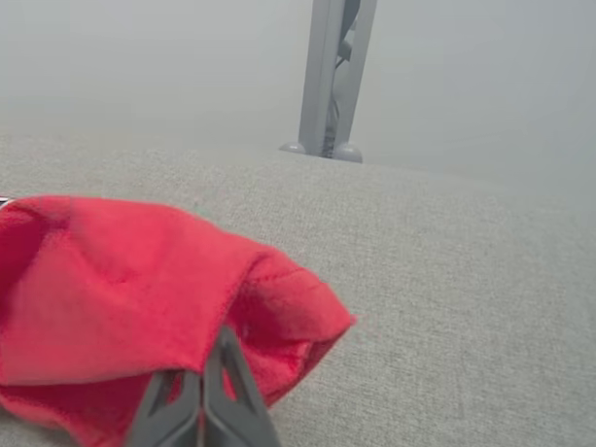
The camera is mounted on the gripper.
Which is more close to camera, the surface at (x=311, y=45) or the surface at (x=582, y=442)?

The surface at (x=582, y=442).

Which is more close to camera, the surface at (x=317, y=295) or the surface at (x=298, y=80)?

The surface at (x=317, y=295).

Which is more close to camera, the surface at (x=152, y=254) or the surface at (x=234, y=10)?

The surface at (x=152, y=254).

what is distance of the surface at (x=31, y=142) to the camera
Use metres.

Approximately 0.366 m.

